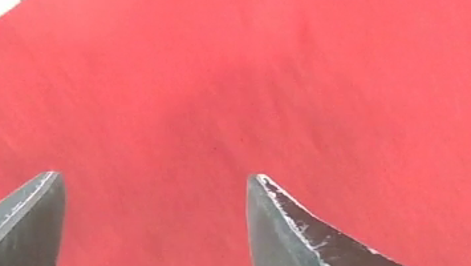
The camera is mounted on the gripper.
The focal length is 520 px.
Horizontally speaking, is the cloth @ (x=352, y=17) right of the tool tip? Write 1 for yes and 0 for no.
1
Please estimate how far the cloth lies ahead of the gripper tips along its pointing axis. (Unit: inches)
5.9
